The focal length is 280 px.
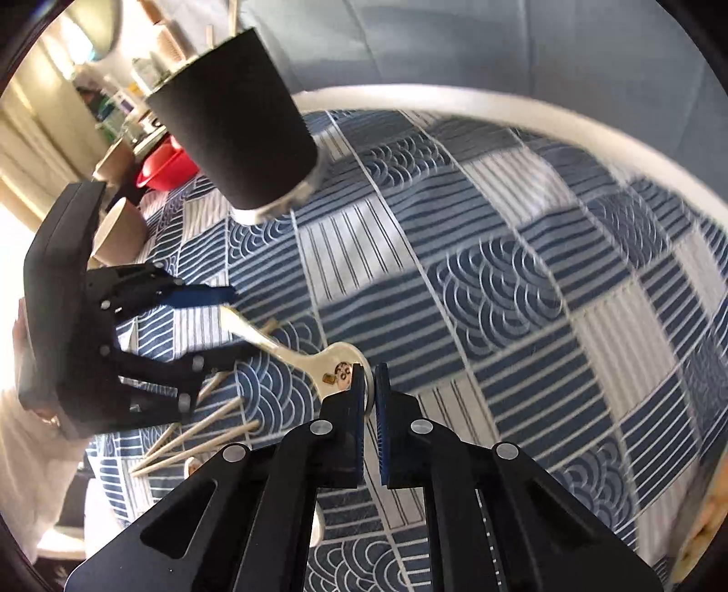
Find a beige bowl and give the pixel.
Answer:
[121,237]

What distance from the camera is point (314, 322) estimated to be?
0.606 feet

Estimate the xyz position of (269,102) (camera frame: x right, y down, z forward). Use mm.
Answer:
(-71, -153, 166)

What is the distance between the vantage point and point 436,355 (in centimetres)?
15.4

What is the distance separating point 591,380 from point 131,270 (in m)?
0.323

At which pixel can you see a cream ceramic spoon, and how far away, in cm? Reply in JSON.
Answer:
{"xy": [319, 360], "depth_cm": 14.6}

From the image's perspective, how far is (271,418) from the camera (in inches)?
6.48

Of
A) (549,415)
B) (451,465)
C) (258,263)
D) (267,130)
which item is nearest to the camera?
(451,465)

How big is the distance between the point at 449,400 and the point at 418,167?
0.608 ft

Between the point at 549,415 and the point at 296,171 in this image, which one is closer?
the point at 549,415

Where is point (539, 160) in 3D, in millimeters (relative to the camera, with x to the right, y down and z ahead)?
(156, -125, 187)

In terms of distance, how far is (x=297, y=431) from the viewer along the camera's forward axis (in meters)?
0.076

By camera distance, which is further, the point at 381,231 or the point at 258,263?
the point at 258,263

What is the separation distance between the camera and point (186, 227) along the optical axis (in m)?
0.290

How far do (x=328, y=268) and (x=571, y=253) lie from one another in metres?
0.174

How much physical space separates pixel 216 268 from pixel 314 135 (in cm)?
19.1

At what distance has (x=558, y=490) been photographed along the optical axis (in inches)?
1.82

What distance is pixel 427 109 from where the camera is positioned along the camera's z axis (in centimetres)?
25.8

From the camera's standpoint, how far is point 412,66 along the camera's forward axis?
0.835 ft
